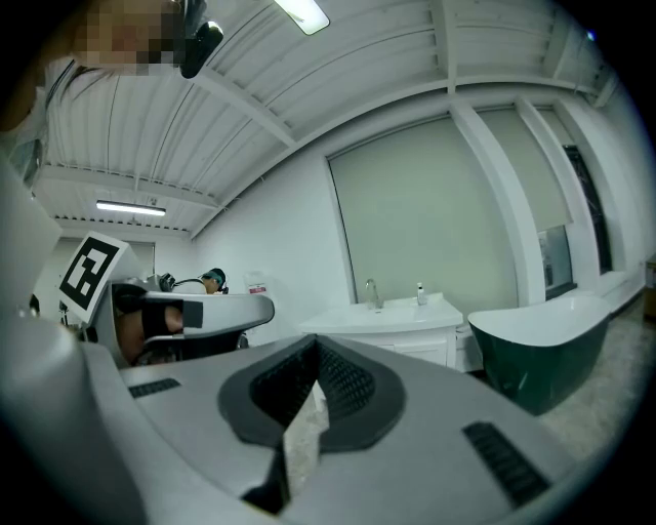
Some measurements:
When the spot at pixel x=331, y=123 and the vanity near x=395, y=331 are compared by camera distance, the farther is the spot at pixel x=331, y=123.
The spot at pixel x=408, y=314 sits 0.83 m from the camera.
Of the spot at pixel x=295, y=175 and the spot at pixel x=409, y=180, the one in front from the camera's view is the spot at pixel x=409, y=180.
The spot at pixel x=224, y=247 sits 2.33 m from the camera.
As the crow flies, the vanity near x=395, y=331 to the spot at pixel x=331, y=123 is 1.87 m.
